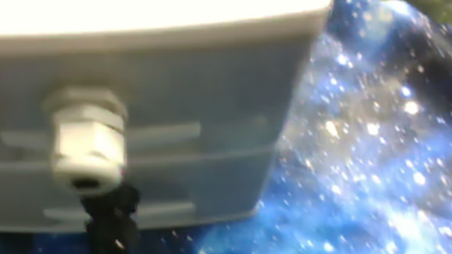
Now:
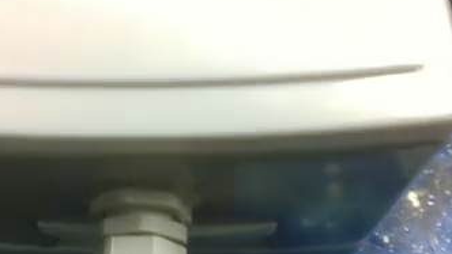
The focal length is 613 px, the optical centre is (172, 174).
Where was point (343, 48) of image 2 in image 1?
out of view
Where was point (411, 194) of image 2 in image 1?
[329, 124]
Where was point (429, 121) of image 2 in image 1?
[301, 16]
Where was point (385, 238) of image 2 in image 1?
[307, 162]
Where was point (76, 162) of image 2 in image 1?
[28, 62]
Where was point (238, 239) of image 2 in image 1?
[171, 144]
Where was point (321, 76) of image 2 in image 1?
out of view
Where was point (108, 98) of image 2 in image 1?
[50, 7]
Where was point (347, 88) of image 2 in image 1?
out of view
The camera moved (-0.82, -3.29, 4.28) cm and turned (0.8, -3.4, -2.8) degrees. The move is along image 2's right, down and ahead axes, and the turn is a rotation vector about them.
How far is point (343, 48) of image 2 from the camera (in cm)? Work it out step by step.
Same point in image 1: out of view, so can't triangulate
Depth ≈ 15.8 cm
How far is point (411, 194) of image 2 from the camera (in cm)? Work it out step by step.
Same point in image 1: (329, 124)
Lens distortion: small
Corrected for the turn = (329, 124) rotated by (-0.8, 3.4, 2.8) degrees = (370, 141)
Shift in y = 141 − 194 = -53 px
Pixels from centre = 141 − 174 = -33 px
Depth = (focal length × move down − pixels from centre × move ahead) / shift = (613 × (-3.29) − (-33) × 4.28) / (-53) = (-2016.77 − (-141.24)) / (-53) = -1875.53 / (-53) = 35.4 cm
